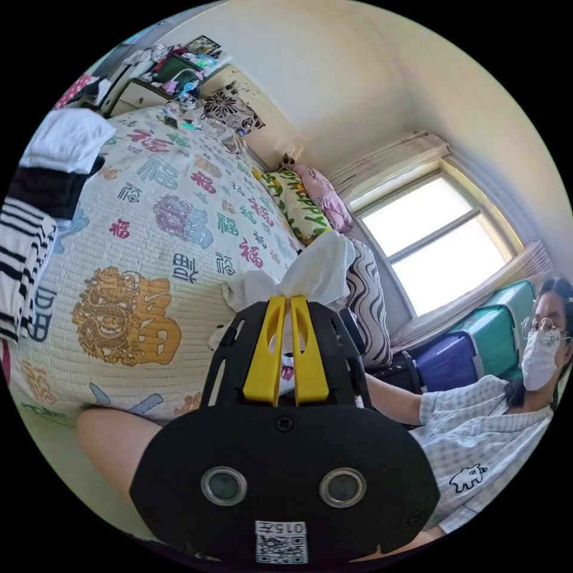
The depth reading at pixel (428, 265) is 120.7 cm.
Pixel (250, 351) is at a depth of 7.8 cm.
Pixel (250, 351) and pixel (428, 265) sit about 171.9 cm from each other.
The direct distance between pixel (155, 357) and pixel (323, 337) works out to 25.3 cm.
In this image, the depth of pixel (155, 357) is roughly 19.0 cm.
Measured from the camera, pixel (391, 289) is 118.4 cm away.
